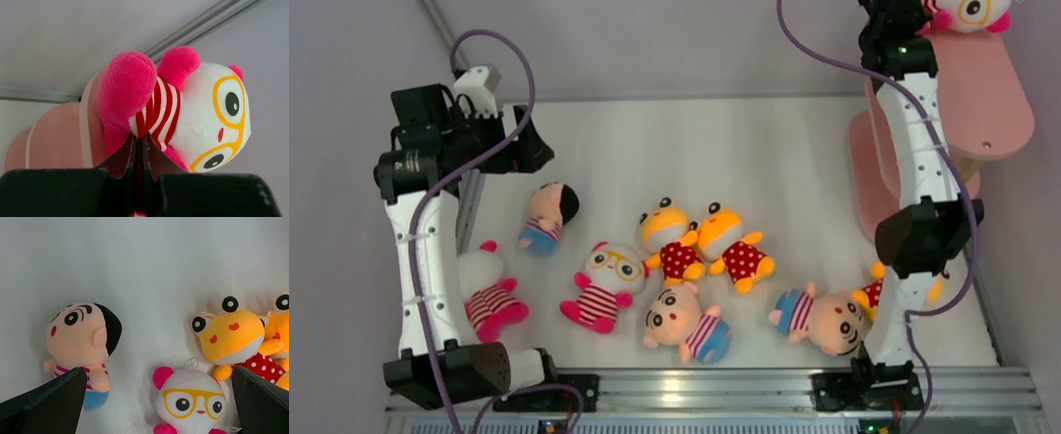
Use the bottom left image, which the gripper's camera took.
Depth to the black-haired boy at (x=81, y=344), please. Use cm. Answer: 34.9 centimetres
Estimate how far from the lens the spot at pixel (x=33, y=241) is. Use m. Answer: 0.458 metres
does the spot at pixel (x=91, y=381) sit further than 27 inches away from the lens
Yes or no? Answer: no
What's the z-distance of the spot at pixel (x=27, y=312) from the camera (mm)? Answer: 440 millimetres
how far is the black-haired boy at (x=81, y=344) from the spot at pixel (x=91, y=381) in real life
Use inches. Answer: 2.1 inches
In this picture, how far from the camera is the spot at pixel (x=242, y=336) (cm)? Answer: 41.2 centimetres
